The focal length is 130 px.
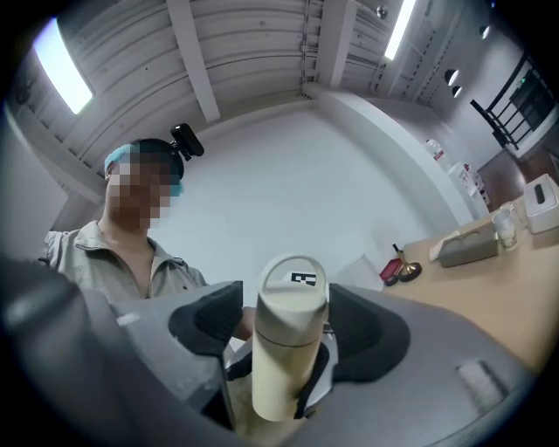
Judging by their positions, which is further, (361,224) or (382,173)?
(382,173)

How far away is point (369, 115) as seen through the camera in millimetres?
1010

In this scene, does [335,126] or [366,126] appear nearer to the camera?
[366,126]

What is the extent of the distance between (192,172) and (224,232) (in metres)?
0.70

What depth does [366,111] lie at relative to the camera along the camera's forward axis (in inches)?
41.12

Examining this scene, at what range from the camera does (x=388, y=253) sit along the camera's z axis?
0.78 metres

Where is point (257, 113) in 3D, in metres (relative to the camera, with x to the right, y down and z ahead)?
(-0.287, -1.144, 1.187)

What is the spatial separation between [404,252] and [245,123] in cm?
185.2

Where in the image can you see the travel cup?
(288, 350)

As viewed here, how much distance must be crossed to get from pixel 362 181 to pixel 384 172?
0.33 m

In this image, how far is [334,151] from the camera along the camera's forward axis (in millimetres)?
1110

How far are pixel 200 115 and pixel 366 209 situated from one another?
1.99 metres

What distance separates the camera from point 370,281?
569mm

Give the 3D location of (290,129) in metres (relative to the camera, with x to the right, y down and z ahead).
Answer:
(0.069, -0.938, 1.217)

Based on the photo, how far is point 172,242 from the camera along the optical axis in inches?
31.27

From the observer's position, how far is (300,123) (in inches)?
49.72

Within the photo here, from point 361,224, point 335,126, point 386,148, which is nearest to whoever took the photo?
point 361,224

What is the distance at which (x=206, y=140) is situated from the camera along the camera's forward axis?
1156 millimetres
